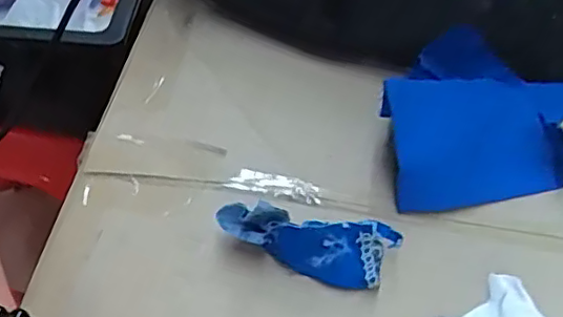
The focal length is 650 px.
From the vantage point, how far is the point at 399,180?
0.338 meters

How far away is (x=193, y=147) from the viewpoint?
1.181ft

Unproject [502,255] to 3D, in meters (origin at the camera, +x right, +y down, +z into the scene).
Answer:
(0.107, 0.048, 0.333)

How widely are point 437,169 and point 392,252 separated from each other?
56 mm

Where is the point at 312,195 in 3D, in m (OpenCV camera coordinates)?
(0.016, 0.020, 0.343)

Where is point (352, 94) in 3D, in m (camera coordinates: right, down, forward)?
(0.043, -0.039, 0.409)

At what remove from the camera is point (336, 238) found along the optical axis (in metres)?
0.298

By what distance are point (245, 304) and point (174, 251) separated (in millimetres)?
44

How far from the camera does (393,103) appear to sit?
338 millimetres

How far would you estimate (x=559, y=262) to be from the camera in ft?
1.107

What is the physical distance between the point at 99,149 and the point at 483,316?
0.215 m

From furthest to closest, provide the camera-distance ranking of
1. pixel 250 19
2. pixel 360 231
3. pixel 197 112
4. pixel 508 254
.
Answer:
pixel 250 19 > pixel 197 112 > pixel 508 254 > pixel 360 231

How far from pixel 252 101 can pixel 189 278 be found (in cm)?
13.5

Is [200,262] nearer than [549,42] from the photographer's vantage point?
Yes

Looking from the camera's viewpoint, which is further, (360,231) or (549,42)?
(549,42)

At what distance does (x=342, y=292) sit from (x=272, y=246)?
3.9 cm

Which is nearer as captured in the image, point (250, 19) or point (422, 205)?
point (422, 205)

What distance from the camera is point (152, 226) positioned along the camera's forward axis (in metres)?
0.324

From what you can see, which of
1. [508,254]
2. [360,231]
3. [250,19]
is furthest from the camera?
[250,19]

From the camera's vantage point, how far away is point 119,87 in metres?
0.404

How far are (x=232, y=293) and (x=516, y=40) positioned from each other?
0.221 meters

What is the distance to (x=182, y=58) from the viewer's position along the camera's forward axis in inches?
16.93

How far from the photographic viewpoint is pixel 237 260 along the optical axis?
0.311 metres
